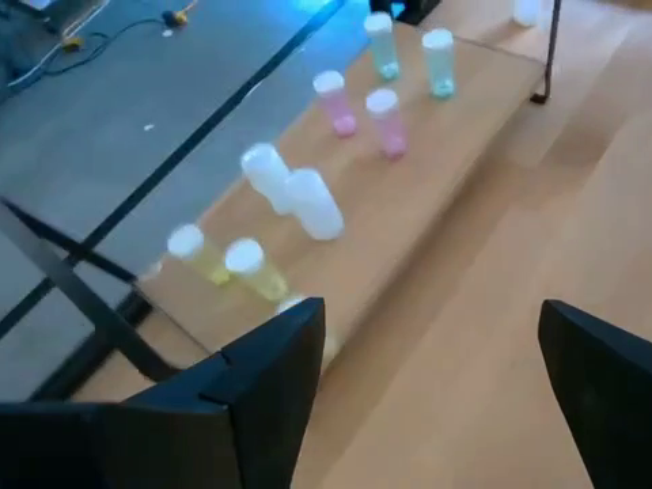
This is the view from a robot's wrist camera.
1. To avoid crossing, the arm entering from the image's left edge should take which object, the yellowish bottle near column 190, row 249 or the white ribbed cap near column 378, row 22?
A) the yellowish bottle B) the white ribbed cap
A) the yellowish bottle
2. Someone sees this photo reflected in a mirror. Which half, left or right, should they look at to find the yellowish bottle near column 190, row 249?
A) right B) left
A) right
